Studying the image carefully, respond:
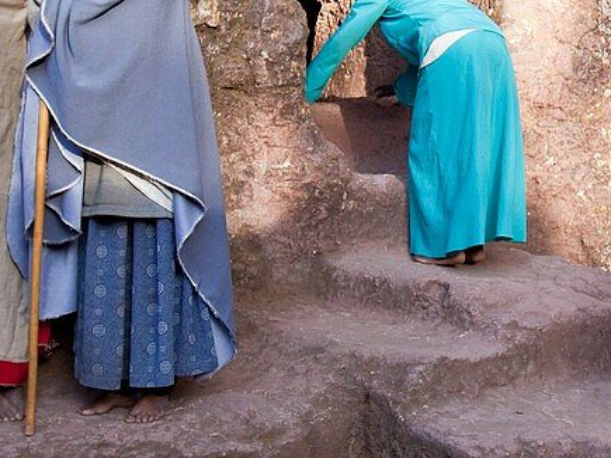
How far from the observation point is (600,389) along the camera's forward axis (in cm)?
382

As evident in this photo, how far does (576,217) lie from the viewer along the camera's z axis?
16.8 ft

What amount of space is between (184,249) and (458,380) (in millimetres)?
905

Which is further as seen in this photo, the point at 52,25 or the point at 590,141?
the point at 590,141

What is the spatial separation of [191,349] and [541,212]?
2147mm

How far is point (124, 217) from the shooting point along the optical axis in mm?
3287

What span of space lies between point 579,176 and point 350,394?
1.97 metres

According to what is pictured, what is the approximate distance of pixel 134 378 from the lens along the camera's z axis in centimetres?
331

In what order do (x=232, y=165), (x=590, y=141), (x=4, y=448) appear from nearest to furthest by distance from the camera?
(x=4, y=448)
(x=232, y=165)
(x=590, y=141)

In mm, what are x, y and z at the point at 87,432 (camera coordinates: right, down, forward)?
(-550, 518, 3294)

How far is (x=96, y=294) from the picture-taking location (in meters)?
3.30

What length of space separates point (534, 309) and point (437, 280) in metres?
0.37

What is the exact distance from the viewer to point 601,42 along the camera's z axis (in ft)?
16.7

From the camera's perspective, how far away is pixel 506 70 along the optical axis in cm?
450

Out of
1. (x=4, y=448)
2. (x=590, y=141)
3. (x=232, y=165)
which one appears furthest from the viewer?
(x=590, y=141)

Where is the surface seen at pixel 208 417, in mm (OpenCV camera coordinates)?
(-254, 509, 3415)

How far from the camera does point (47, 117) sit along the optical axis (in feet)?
10.8

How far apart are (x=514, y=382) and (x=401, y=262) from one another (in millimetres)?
798

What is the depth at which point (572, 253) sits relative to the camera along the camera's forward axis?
5.11 meters

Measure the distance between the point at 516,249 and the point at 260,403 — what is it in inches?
67.1

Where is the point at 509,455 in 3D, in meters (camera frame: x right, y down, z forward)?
(0.54, 0.61, 3.24)

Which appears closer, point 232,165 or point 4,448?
point 4,448
